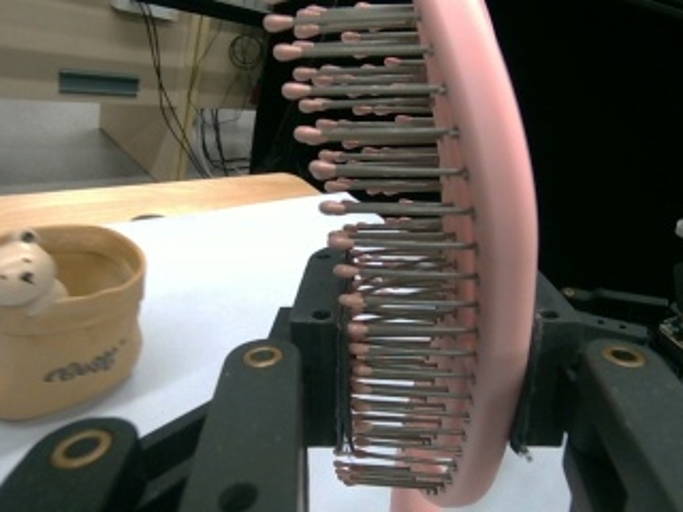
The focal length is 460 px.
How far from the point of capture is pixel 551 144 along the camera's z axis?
1.062 metres

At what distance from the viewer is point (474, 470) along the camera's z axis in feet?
0.275

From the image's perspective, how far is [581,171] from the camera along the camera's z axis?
102.9 cm

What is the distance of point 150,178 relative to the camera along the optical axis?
175.0 cm

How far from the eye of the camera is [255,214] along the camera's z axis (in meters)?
0.501

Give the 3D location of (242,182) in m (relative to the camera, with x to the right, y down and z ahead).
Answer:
(-0.126, -0.095, 0.603)

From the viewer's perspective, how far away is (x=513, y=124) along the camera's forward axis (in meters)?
0.066

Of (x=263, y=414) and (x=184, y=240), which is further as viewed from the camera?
(x=184, y=240)

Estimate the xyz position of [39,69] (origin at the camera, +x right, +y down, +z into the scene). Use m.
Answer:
(-0.787, -0.489, 1.244)

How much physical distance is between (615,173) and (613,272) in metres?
0.222

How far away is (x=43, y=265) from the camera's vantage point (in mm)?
205

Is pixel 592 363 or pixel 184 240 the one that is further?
pixel 184 240

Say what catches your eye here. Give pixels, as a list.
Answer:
- bristles [383, 265]

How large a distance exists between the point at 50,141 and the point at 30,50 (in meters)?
0.622

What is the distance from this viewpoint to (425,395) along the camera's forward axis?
0.282 ft

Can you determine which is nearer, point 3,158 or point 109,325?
point 109,325

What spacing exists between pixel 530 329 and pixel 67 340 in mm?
227

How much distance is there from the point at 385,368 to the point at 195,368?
24.7cm
